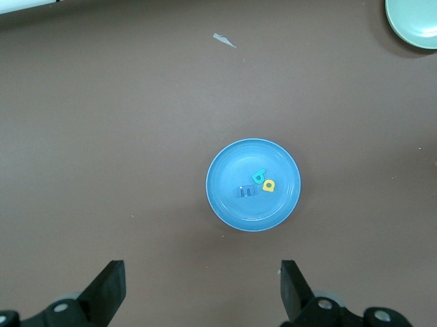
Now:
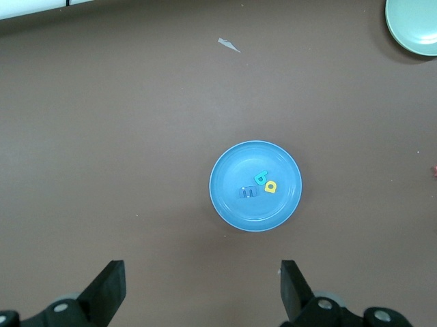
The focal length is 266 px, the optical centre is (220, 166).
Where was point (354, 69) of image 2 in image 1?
[353, 64]
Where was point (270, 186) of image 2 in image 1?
[268, 185]
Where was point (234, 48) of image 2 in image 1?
[230, 44]
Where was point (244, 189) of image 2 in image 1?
[241, 188]
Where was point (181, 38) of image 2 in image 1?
[175, 34]
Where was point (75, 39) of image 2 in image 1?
[66, 35]
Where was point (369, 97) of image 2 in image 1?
[368, 92]
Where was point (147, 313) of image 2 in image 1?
[145, 314]
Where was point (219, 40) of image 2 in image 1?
[214, 35]
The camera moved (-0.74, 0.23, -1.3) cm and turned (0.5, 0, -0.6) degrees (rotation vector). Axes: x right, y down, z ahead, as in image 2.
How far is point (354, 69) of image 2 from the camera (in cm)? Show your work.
Same point in image 1: (353, 64)
Lens distortion: small
Without the rotation = (353, 64) rotated by (-0.5, 0, 0.6) degrees = (354, 68)
Disparity in y = 68 - 69 = -1 px, too small to triangulate
Depth: about 56.4 cm
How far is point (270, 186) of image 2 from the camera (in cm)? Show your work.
Same point in image 1: (268, 185)
Lens distortion: small
Without the rotation = (268, 185) rotated by (-0.5, 0, 0.6) degrees = (268, 188)
Disparity in x = 268 - 270 = -2 px, too small to triangulate
Depth: about 57.8 cm
